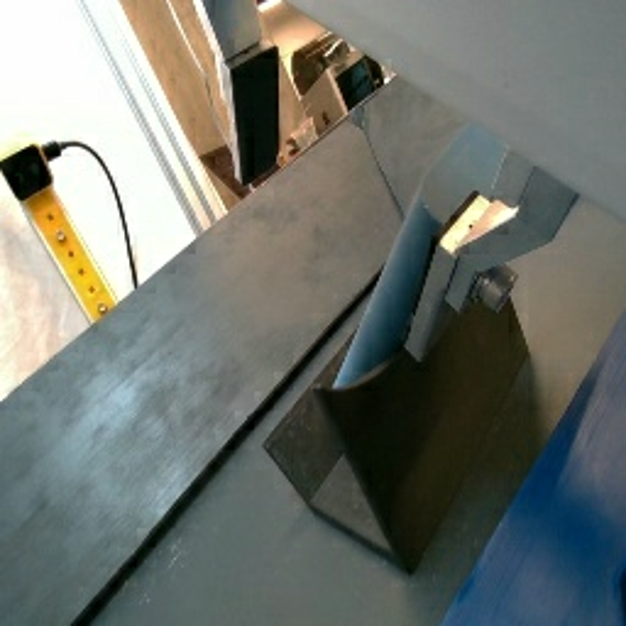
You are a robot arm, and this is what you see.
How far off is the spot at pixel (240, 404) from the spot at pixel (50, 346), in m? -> 0.292 meters.
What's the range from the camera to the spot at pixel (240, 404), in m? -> 0.370 meters.
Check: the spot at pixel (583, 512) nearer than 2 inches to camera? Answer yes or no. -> No.
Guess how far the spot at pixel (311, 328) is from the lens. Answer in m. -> 0.415 meters.
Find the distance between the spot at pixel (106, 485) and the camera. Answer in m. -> 0.335 meters.
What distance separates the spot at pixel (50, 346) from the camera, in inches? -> 19.2 inches.
